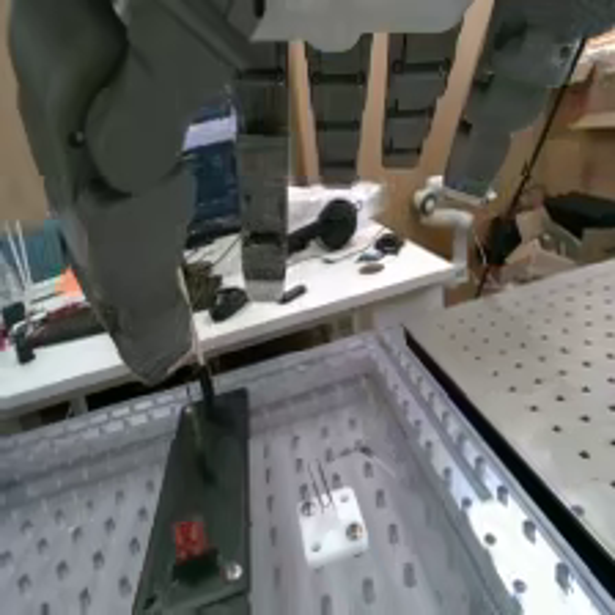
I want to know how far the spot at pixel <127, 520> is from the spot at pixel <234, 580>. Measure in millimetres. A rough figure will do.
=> Close to 118 mm.
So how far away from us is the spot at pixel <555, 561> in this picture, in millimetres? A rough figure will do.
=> It's about 202 mm away.
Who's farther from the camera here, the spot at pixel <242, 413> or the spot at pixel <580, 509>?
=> Probably the spot at pixel <242, 413>.
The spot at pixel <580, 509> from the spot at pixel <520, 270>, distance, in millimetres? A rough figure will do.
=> They're about 2110 mm apart.
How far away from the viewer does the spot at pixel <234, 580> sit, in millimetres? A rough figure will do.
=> 219 mm, roughly.
